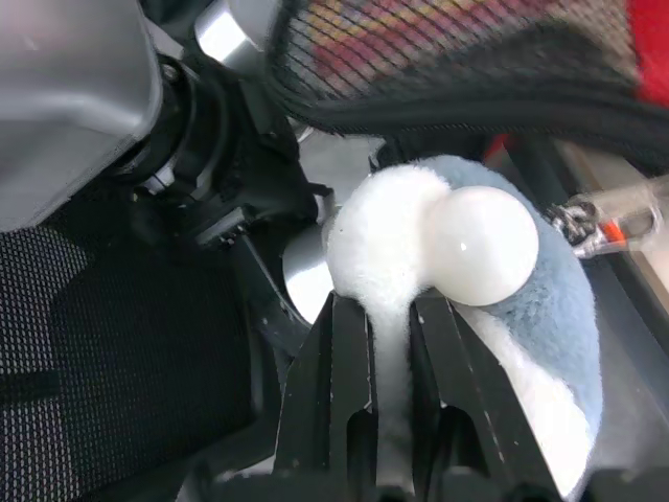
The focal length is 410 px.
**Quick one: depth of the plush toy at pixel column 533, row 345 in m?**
around 0.091 meters

